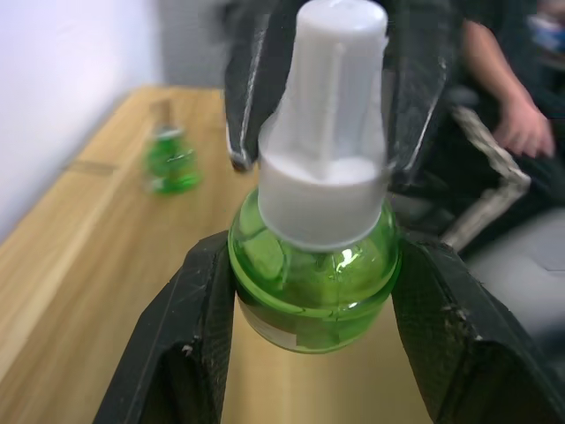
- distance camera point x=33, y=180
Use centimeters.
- 29.3 cm
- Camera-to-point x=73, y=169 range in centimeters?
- 32.5 cm
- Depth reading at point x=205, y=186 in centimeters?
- 31.4 cm
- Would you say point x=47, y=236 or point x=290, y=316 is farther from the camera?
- point x=47, y=236
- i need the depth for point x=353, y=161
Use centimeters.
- 6.0 cm
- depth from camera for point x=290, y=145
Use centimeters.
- 6.1 cm
